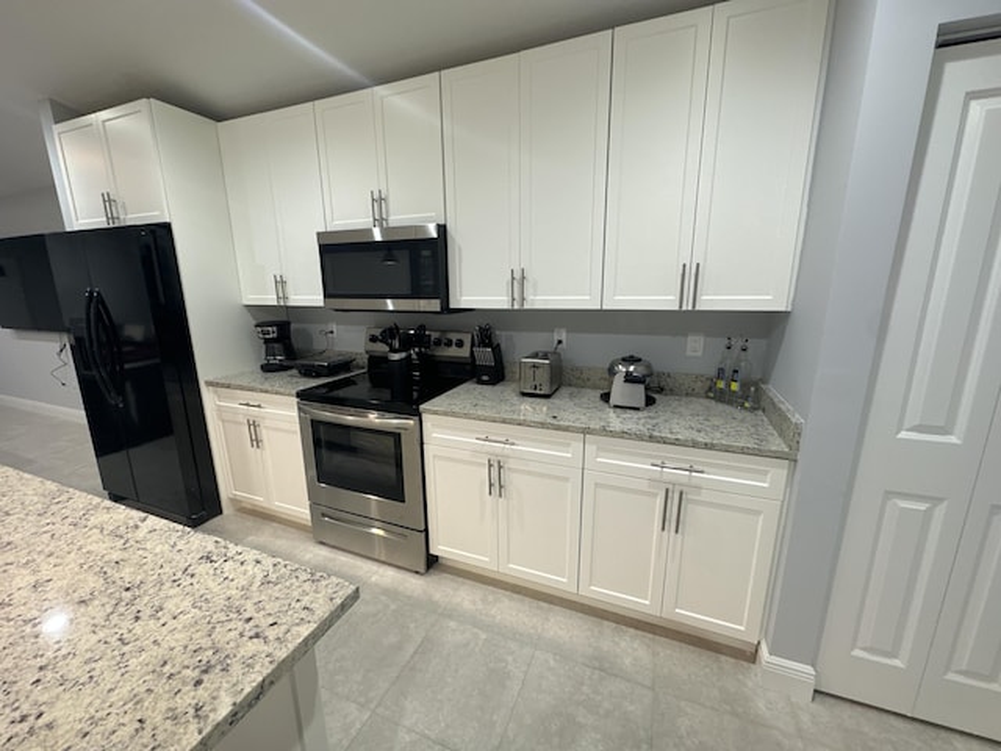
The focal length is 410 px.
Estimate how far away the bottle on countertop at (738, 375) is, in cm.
195.2
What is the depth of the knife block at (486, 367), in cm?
229.5
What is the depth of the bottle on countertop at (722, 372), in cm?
198.7
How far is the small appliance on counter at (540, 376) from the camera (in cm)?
205.5
